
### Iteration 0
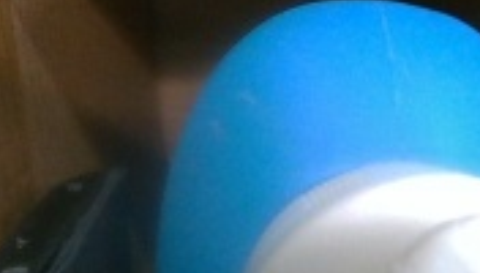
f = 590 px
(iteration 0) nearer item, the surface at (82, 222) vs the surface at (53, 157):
surface at (82, 222)

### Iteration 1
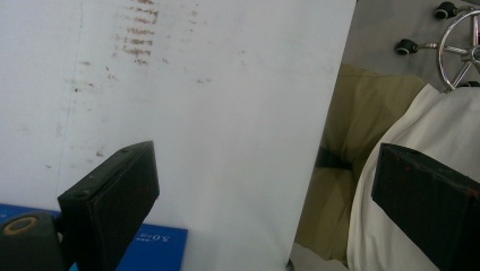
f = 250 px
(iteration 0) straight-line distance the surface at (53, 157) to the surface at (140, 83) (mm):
106
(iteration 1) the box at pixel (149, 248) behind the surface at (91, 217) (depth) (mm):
204
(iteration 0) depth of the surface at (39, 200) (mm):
91
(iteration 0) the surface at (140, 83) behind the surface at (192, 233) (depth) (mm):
131
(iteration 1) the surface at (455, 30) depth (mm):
1084
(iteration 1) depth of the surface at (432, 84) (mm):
1138
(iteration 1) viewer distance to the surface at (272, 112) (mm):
289
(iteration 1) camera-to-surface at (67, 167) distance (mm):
270
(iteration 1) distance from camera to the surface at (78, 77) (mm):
263
